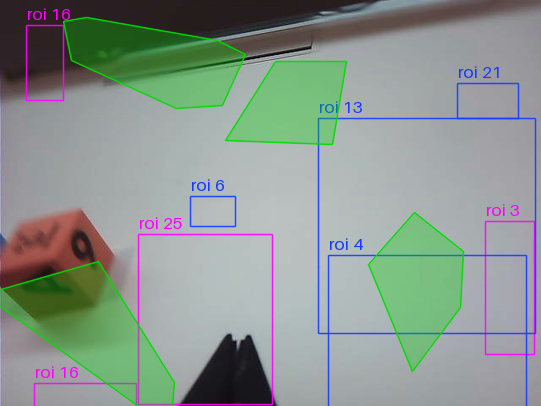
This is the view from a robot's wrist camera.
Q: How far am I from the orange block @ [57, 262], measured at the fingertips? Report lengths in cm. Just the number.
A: 20.3
